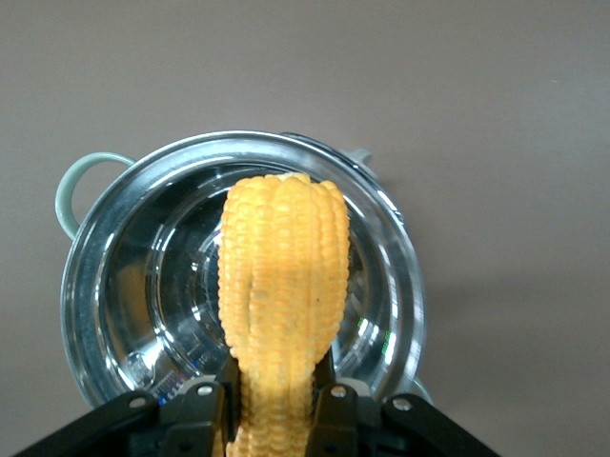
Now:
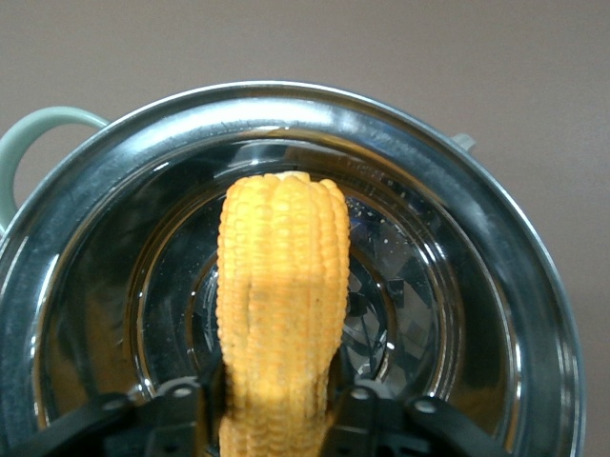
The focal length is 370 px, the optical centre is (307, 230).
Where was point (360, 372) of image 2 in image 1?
hidden
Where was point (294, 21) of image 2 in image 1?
[251, 61]
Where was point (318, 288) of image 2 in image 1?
moved
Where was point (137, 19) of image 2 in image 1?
[131, 67]
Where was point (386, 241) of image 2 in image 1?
hidden
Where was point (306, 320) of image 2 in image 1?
moved
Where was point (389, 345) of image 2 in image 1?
hidden
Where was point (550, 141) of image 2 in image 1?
[447, 139]
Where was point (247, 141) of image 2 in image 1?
[219, 165]
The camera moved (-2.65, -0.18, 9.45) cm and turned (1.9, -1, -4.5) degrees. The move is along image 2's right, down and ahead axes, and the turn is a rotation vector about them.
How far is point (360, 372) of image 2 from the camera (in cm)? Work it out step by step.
In image 1: hidden, so can't triangulate
Estimated depth ~ 23.2 cm
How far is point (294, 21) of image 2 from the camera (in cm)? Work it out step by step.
In image 1: (251, 61)
Lens distortion: small
Corrected for the turn = (251, 61) rotated by (-1.9, 1, 4.5) degrees = (271, 72)
Parallax in y = 72 - 21 = 51 px
Pixels from centre = 72 - 230 = -158 px
Depth = (focal length * move down - pixels from centre * move ahead) / parallax = (370 * (-0.18) - (-158) * 9.45) / 51 = (-66.6 - (-1493.1)) / 51 = 1426.5 / 51 = 28.0 cm
